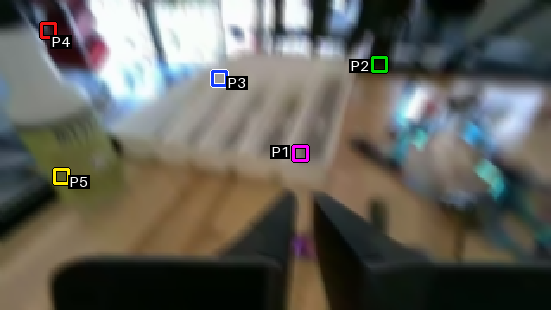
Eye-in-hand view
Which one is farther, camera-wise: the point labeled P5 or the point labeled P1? point labeled P1
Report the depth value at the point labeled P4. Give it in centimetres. 304.8
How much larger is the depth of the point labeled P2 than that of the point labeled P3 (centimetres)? 10.6
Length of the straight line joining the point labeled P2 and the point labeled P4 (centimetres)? 384.9
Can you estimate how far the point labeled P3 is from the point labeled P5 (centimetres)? 34.8
